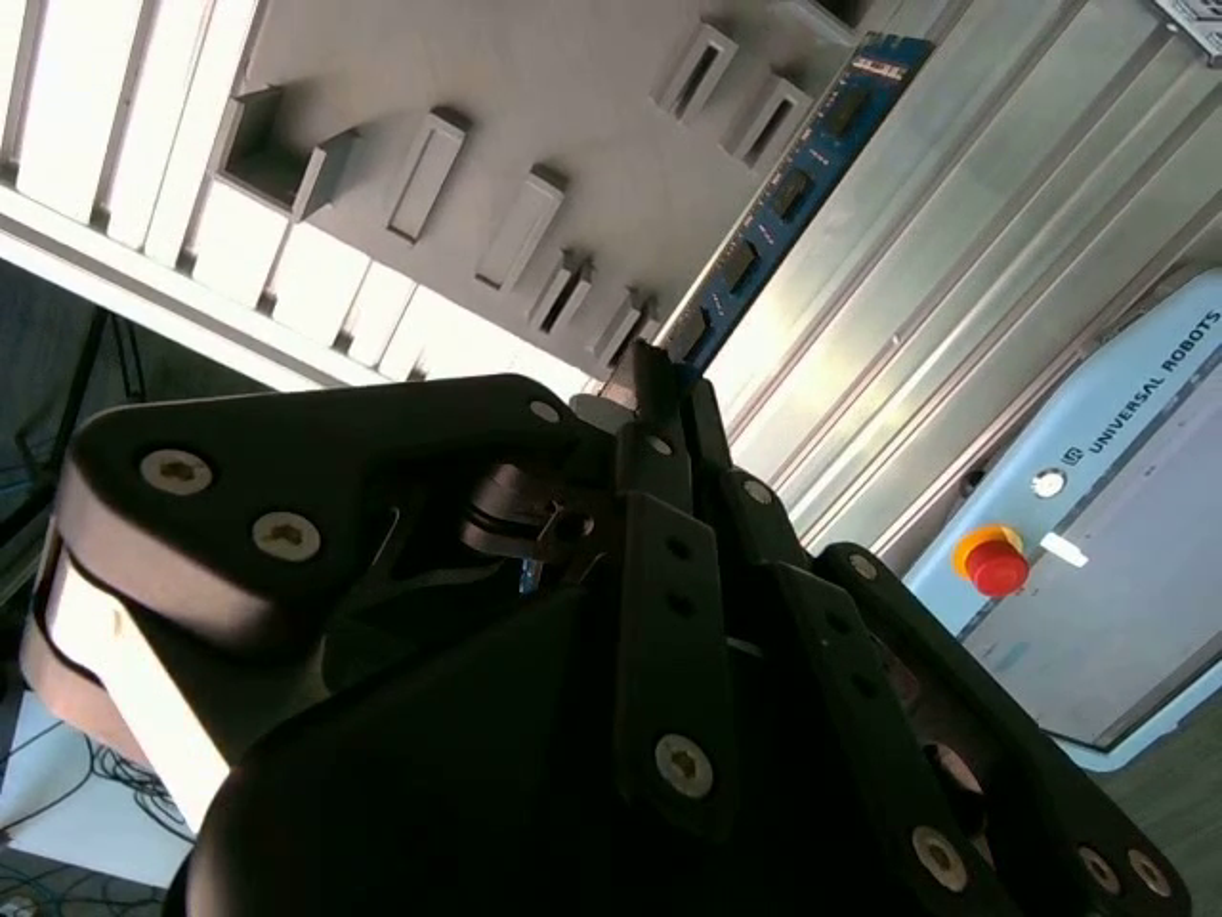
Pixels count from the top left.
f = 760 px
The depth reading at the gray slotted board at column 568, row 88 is 12.3 inches.
